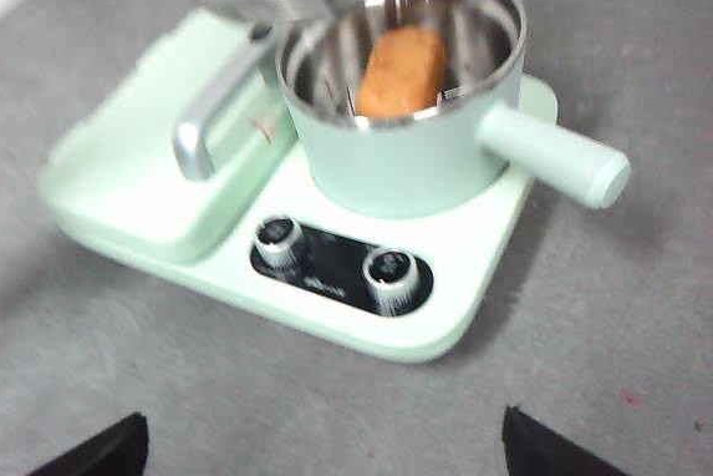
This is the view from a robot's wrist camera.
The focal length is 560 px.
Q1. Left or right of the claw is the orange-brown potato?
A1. right

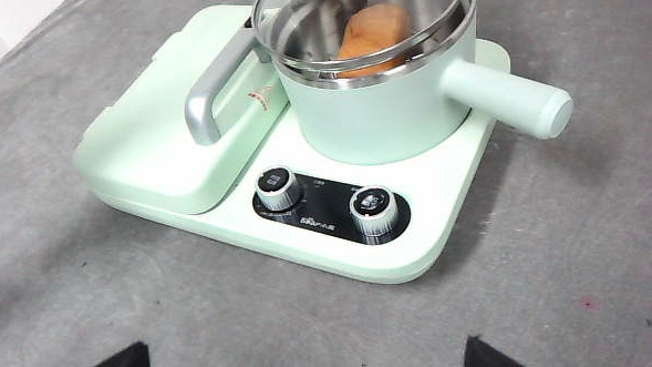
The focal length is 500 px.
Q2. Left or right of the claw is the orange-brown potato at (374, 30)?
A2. right

